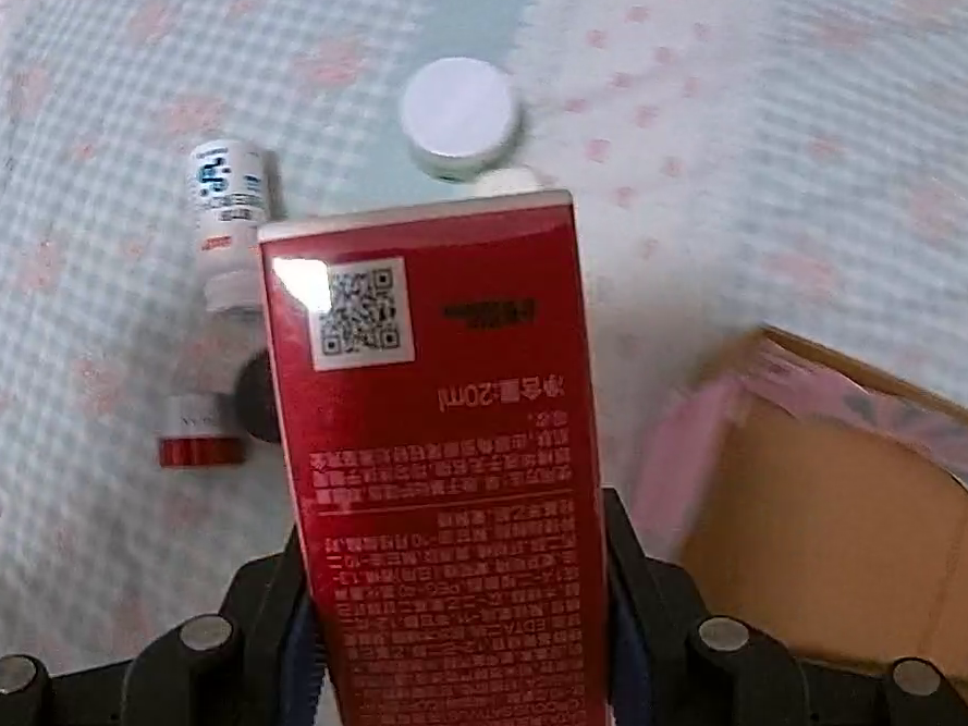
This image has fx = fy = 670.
### If a wiper moved leftward across the whole photo, which would it pass later, the small bottle @ (x=229, y=214) or the capped jar?
The small bottle.

### Would a gripper entering from the right border of the photo reach the open cardboard box @ (x=882, y=520) sooner than one entering from the left border?
Yes.

### Is the small bottle @ (x=229, y=214) closer to the image's left edge than to its right edge?
Yes.

